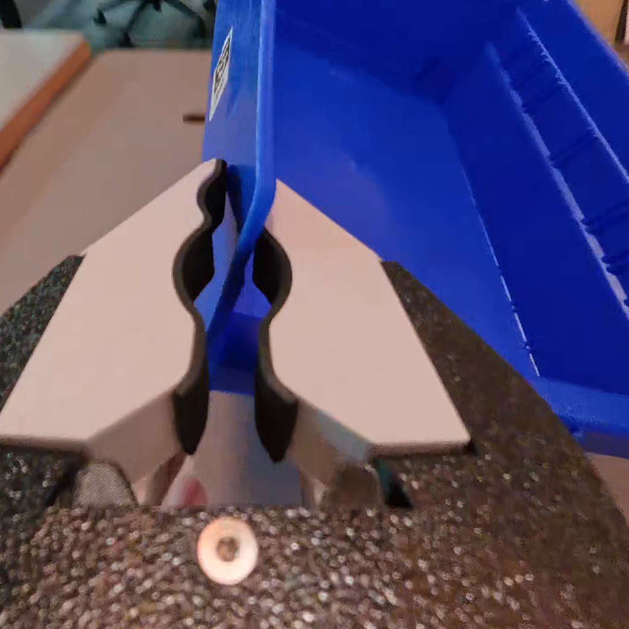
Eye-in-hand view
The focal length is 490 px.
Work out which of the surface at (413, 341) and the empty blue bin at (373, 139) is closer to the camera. The surface at (413, 341)
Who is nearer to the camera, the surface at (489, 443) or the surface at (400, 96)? The surface at (489, 443)
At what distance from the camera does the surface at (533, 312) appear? 27.7 cm
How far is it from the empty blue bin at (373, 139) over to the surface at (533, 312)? 12.8 cm
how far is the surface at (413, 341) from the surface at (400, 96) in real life 29.8 cm
